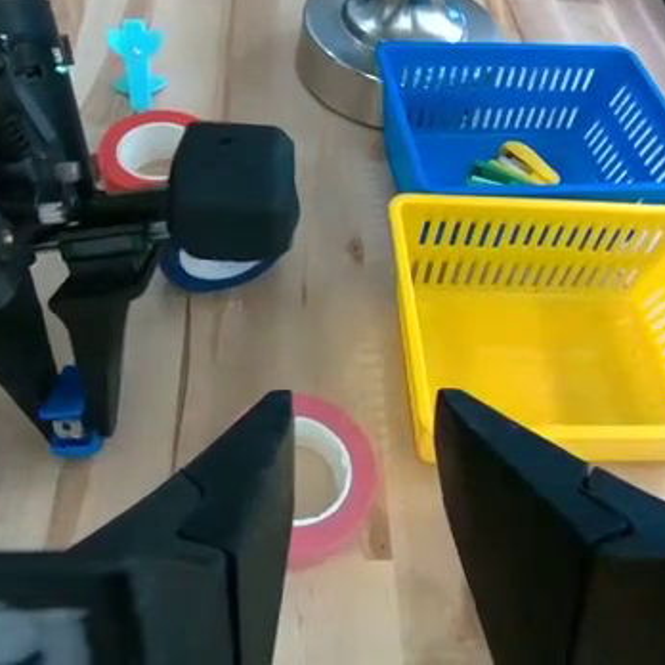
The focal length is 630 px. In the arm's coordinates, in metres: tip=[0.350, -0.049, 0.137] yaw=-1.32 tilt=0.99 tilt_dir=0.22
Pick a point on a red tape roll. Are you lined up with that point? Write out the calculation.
Red tape roll: pixel (329, 434)
Where the gripper would land if it went straight down: (324, 606)
Offset right in the picture ≈ 0.000 m
Offset up in the picture ≈ 0.058 m
Picture right, in the arm's axes = (cos(yaw), sin(yaw)) = (cos(-1.32), sin(-1.32)) = (0.248, -0.969)
Picture up, in the arm's axes = (-sin(yaw), cos(yaw)) = (0.969, 0.248)
Move = offset right × picture right + offset up × picture up = 0.000 × (0.248, -0.969) + 0.058 × (0.969, 0.248) = (0.056, 0.014) m
New position = tip + move = (0.350, -0.049) + (0.056, 0.014) = (0.406, -0.035) m
Length of the move = √(0.056² + 0.014²) = 0.058 m
Lined up (within 0.02 m)? 0.058 ≥ 0.02, so no
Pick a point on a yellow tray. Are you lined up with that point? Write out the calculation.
Yellow tray: pixel (579, 318)
Where the gripper would land if it went straight down: (324, 606)
Offset right in the picture ≈ 0.128 m
Offset up in the picture ≈ 0.138 m
Picture right, in the arm's axes = (cos(yaw), sin(yaw)) = (cos(-1.32), sin(-1.32)) = (0.248, -0.969)
Picture up, in the arm's axes = (-sin(yaw), cos(yaw)) = (0.969, 0.248)
Move = offset right × picture right + offset up × picture up = 0.128 × (0.248, -0.969) + 0.138 × (0.969, 0.248) = (0.165, -0.090) m
New position = tip + move = (0.350, -0.049) + (0.165, -0.090) = (0.515, -0.139) m
Length of the move = √(0.165² + (-0.090)²) = 0.188 m
Lined up (within 0.02 m)? 0.188 ≥ 0.02, so no
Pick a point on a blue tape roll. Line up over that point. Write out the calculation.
Blue tape roll: pixel (190, 281)
Where the gripper would land if it went straight down: (324, 606)
Offset right in the picture ≈ -0.064 m
Offset up in the picture ≈ 0.134 m
Picture right, in the arm's axes = (cos(yaw), sin(yaw)) = (cos(-1.32), sin(-1.32)) = (0.248, -0.969)
Picture up, in the arm's axes = (-sin(yaw), cos(yaw)) = (0.969, 0.248)
Move = offset right × picture right + offset up × picture up = -0.064 × (0.248, -0.969) + 0.134 × (0.969, 0.248) = (0.114, 0.095) m
New position = tip + move = (0.350, -0.049) + (0.114, 0.095) = (0.464, 0.046) m
Length of the move = √(0.114² + 0.095²) = 0.148 m
Lined up to begin with (within 0.02 m)? 0.148 ≥ 0.02, so no
